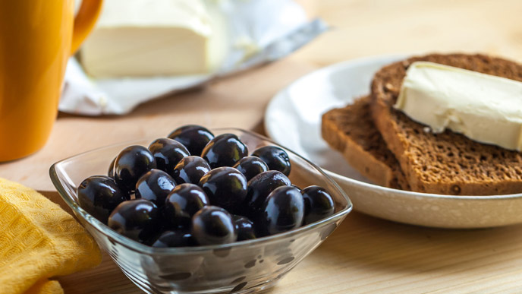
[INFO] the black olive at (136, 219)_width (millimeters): 20
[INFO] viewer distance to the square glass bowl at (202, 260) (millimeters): 347
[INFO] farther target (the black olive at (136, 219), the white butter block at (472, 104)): white butter block
